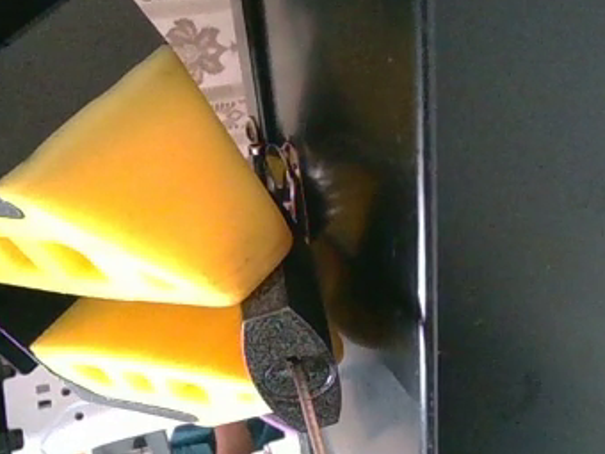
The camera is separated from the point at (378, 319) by 5 inches.
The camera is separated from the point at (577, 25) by 3 inches.
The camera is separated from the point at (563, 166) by 4 inches.
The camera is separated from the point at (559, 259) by 4 inches.
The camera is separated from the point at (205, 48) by 29 inches.
